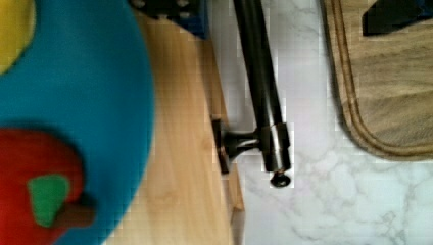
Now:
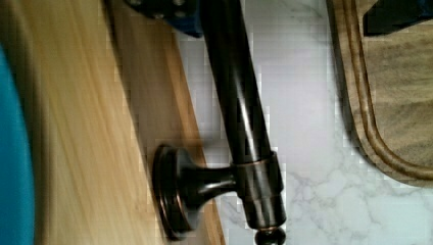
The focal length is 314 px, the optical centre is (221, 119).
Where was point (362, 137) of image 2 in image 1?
[349, 122]
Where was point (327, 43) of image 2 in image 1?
[324, 55]
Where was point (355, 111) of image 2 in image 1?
[344, 103]
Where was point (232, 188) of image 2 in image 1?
[256, 146]
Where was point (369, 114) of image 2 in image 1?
[354, 106]
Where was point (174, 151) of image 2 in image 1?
[218, 120]
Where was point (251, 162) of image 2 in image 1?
[270, 125]
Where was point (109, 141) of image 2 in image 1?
[188, 99]
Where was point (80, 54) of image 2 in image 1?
[174, 47]
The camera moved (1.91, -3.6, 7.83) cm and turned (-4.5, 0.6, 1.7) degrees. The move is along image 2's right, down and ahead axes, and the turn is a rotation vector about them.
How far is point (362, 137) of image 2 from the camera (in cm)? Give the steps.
In image 1: (349, 122)
Lens distortion: small
Without the rotation = (349, 122) rotated by (4.5, -0.6, -1.7) degrees = (345, 94)
Shift in y = 94 - 137 = -43 px
Pixels from centre = 94 - 119 = -25 px
Depth = (focal length * move down - pixels from centre * move ahead) / shift = (314 * (-3.6) - (-25) * 7.83) / (-43) = (-1130.4 - (-195.75)) / (-43) = -934.65 / (-43) = 21.7 cm
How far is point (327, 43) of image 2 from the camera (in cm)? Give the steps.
In image 1: (324, 55)
Lens distortion: small
Without the rotation = (324, 55) rotated by (4.5, -0.6, -1.7) degrees = (320, 26)
Shift in y = 26 - 43 = -17 px
Pixels from centre = 26 - 119 = -93 px
Depth = (focal length * move down - pixels from centre * move ahead) / shift = (314 * (-3.6) - (-93) * 7.83) / (-17) = (-1130.4 - (-728.19)) / (-17) = -402.21 / (-17) = 23.7 cm
